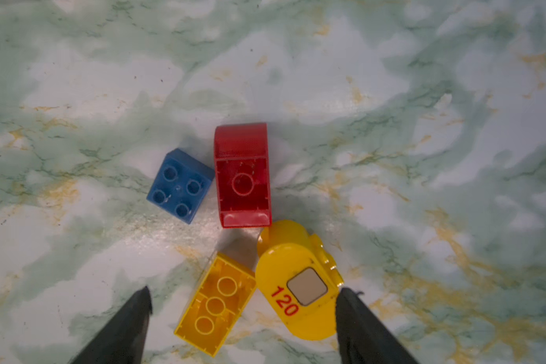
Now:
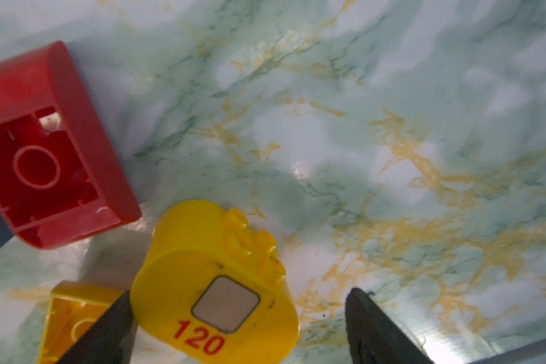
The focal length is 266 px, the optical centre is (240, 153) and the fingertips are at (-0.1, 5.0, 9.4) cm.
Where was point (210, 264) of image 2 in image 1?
[307, 259]
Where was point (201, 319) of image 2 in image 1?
[290, 290]
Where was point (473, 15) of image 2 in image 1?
[505, 164]
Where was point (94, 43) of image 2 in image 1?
[277, 125]
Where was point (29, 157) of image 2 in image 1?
[240, 178]
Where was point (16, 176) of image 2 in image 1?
[231, 185]
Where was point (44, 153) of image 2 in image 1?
[248, 178]
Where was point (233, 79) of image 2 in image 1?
[346, 162]
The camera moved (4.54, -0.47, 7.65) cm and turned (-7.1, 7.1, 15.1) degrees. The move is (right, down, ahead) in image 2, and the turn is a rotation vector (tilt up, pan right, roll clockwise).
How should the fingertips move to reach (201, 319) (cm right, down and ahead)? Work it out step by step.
Match in image 1: (290, 290)
Lens distortion: small
Without the rotation = (290, 290) rotated by (7.1, -7.1, -15.1) degrees = (282, 236)
Disparity in y = 236 − 319 = -83 px
Pixels from centre = 236 − 153 = 83 px
Depth = (focal length × move down − pixels from centre × move ahead) ÷ disparity = (266 × (-0.47) − 83 × 7.65) ÷ (-83) = (-125.02 − 634.95) ÷ (-83) = -759.97 ÷ (-83) = 9.2 cm
Right of the camera ≈ -1.4 cm
Down from the camera ≈ 5.4 cm
From the fingertips = (right, down, depth) − fingertips = (-1.4, 5.4, 9.2) − (-0.1, 5.0, 9.4) = (-1.3, 0.4, -0.2) cm
If I closed now, would that point be between the fingertips? yes
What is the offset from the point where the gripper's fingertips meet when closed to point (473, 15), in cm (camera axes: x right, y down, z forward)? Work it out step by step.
Match in image 1: (505, 164)
Lens distortion: small, but non-square pixels can throw off triangulation
Depth by eye ≈ 10.1 cm
Right of the camera ≈ 8.8 cm
Down from the camera ≈ -4.9 cm
From the fingertips = (right, down, depth) − fingertips = (8.8, -4.9, 10.1) − (-0.1, 5.0, 9.4) = (8.9, -9.9, 0.7) cm
If I closed now, would that point be between the fingertips? no
